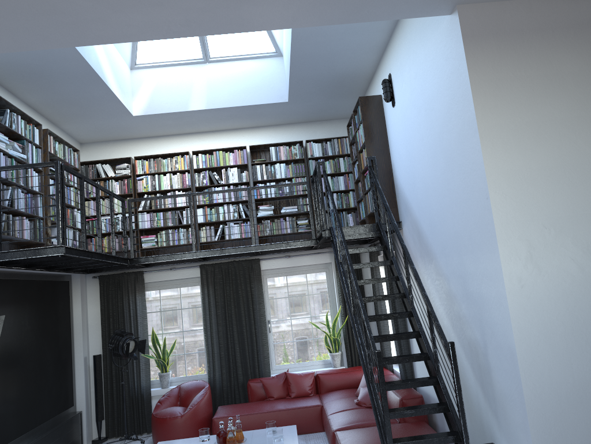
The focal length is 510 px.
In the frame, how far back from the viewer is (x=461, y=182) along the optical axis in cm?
410

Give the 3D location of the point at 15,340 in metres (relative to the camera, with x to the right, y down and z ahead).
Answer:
(-3.22, 1.59, 5.88)

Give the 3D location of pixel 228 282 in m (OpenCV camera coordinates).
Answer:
(-1.03, 1.26, 7.90)

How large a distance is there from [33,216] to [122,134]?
257cm

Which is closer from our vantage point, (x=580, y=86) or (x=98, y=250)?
(x=580, y=86)

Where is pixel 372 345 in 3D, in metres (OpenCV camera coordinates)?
(0.60, 1.13, 4.01)

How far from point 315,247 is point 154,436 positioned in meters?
3.41

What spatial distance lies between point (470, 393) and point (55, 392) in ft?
17.4

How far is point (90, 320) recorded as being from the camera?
782cm

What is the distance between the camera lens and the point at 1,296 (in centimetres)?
567

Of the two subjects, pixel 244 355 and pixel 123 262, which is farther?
pixel 244 355

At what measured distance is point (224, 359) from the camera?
7695 mm

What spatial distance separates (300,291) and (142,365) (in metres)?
2.62

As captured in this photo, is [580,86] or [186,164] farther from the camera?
[186,164]

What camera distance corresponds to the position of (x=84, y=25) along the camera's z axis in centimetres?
355

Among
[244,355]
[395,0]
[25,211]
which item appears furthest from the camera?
[244,355]

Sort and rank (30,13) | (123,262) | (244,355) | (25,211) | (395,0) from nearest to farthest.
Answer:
1. (30,13)
2. (395,0)
3. (25,211)
4. (123,262)
5. (244,355)

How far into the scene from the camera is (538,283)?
351 centimetres

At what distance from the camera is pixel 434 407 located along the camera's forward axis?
4070 millimetres

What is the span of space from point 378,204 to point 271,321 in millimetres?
3086

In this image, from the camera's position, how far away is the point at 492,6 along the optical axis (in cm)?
384

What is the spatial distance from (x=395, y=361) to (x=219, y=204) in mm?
4349

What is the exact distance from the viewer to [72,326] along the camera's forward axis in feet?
24.6
